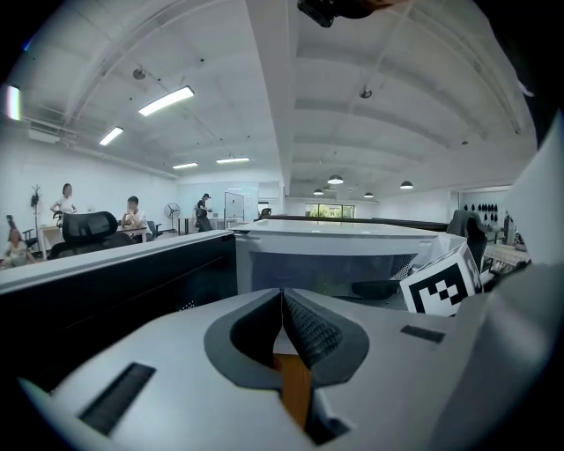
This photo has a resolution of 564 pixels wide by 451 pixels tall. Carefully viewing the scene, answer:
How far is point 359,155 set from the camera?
4747mm

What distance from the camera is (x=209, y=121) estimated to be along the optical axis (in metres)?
3.252

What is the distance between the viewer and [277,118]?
1477mm

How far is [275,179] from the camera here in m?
5.708

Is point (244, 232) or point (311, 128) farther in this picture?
point (311, 128)

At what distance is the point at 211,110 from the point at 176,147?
2747 millimetres

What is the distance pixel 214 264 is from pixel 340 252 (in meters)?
0.153

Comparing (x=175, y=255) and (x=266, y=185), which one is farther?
(x=266, y=185)

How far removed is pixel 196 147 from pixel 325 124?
504.5 cm

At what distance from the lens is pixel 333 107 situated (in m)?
2.691

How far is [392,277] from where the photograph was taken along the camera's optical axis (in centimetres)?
25.7

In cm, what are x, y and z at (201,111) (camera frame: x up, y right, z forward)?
(320.1, -226.5, 275.8)

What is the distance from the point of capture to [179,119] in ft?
9.182

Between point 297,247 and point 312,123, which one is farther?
point 312,123

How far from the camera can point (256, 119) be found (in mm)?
3505

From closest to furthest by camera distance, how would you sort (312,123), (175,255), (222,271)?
1. (175,255)
2. (222,271)
3. (312,123)

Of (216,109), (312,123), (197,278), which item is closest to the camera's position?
(197,278)

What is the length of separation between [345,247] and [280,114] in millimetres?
1896

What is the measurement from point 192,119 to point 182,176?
3515mm

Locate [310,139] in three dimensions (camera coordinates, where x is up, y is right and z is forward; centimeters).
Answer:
(302.3, 104.9, 424.1)

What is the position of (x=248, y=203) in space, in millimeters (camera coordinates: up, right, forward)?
(875, -1407, 5668)

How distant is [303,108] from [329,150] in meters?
2.275

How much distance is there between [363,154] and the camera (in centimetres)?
464.6
